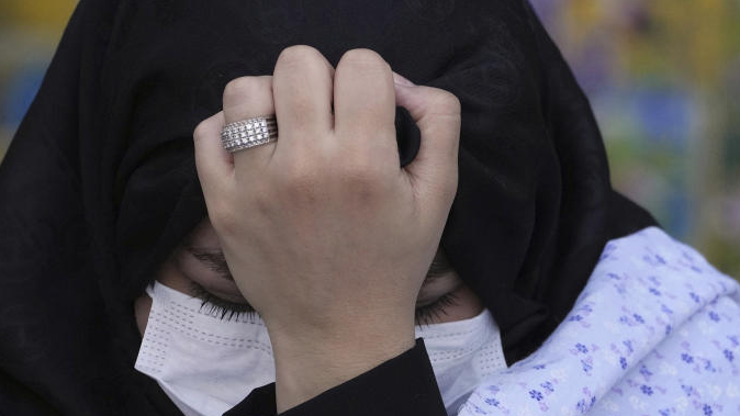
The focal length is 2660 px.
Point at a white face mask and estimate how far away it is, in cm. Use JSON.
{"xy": [248, 362], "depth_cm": 94.3}
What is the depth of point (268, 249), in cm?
85.8
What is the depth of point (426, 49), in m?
0.921
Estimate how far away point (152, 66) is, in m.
0.930
